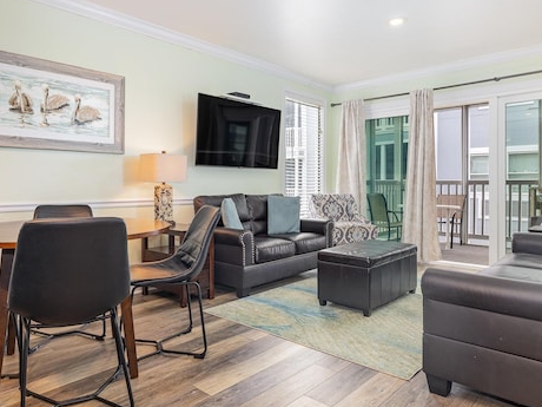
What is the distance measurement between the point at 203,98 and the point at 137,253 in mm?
1786

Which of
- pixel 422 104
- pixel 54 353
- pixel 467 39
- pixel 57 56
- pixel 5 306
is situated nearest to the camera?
pixel 5 306

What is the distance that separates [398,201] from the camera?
19.4 feet

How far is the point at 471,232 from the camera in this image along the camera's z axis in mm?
7152

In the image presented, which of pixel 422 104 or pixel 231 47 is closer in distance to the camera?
pixel 231 47

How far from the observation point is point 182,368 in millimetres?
2262

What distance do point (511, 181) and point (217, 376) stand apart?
14.5ft

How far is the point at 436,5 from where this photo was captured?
3372 millimetres

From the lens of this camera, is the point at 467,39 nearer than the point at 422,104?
Yes

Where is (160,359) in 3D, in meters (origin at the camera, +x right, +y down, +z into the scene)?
(-0.68, 0.95, 2.38)

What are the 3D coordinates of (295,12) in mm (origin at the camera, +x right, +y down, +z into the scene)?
(217, -1742, 3476)

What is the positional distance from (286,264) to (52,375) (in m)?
2.39

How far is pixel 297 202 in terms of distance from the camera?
4.75m

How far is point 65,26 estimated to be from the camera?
125 inches

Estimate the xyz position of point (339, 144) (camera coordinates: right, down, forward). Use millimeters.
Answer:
(1074, -930, 6079)

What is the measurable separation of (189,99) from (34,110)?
1.59 m

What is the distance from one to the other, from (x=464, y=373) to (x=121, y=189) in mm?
3082

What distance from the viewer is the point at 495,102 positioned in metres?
4.86

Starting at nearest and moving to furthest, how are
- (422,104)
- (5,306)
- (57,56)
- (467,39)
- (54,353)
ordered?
(5,306)
(54,353)
(57,56)
(467,39)
(422,104)

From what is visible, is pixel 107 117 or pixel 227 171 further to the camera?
pixel 227 171

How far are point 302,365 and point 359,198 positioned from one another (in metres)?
3.91

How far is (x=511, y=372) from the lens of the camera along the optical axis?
1.77 meters

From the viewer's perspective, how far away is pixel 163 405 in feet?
6.22
